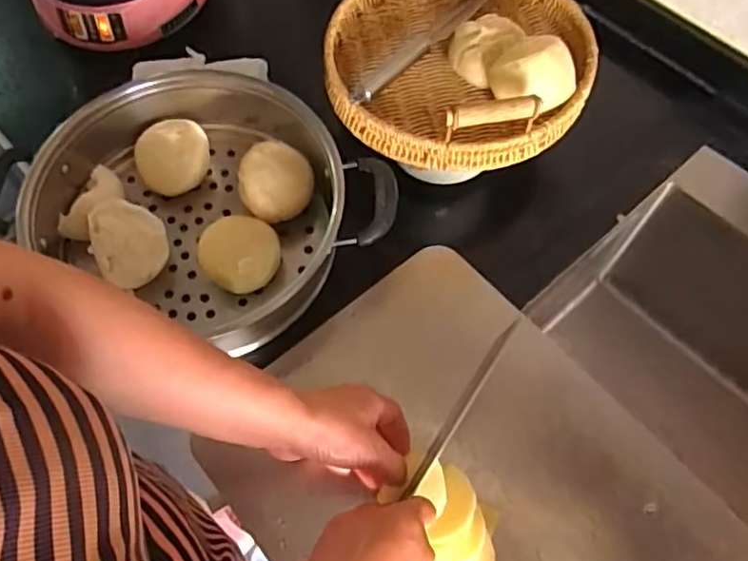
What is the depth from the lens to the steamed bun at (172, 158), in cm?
60.5
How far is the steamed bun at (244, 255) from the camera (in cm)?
56.0
